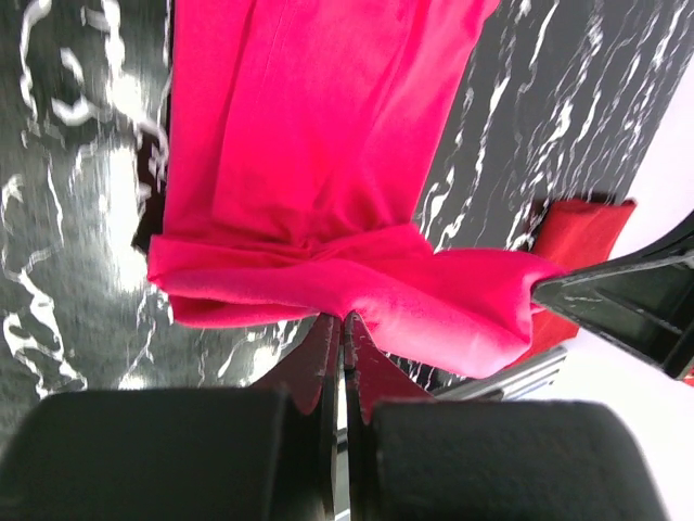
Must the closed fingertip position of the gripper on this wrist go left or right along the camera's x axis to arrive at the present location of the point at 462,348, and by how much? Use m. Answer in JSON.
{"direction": "right", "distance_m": 0.059}

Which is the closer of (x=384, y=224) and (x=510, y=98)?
(x=384, y=224)

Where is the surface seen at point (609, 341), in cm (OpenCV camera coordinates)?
(15.9, 4.7, 25.4)

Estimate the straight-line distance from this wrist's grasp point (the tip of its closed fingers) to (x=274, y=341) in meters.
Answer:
0.212

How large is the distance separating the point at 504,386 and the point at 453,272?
51.3cm

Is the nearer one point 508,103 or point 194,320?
point 194,320

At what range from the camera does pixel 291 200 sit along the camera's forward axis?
276 mm

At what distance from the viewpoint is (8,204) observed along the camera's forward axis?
20.3 cm

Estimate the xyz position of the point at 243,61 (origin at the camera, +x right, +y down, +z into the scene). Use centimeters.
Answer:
(-5.7, -11.0, 22.7)

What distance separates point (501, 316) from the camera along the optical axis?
0.240 m

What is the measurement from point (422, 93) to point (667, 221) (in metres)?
0.552

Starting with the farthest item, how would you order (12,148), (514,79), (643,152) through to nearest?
(643,152)
(514,79)
(12,148)

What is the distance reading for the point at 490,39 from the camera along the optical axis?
33.8 cm

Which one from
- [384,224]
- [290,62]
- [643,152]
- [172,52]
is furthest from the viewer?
[643,152]

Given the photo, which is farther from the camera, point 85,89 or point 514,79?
point 514,79

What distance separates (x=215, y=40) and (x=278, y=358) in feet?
0.792

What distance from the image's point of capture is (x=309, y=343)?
10.7cm

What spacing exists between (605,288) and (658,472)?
0.645 metres

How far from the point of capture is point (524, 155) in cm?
43.7

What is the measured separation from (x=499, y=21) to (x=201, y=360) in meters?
0.353

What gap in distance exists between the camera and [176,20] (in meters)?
0.207

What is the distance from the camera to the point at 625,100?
0.509 meters

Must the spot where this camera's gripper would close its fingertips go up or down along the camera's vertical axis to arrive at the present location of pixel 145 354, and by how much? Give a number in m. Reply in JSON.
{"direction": "down", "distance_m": 0.041}

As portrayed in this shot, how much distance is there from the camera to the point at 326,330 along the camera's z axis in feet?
0.382

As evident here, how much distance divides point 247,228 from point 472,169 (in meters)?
0.232

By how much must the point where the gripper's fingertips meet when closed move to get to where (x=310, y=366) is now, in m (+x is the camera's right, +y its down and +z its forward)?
(-0.006, 0.003, -0.058)

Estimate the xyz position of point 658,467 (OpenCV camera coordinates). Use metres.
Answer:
(0.506, 0.331, 0.683)
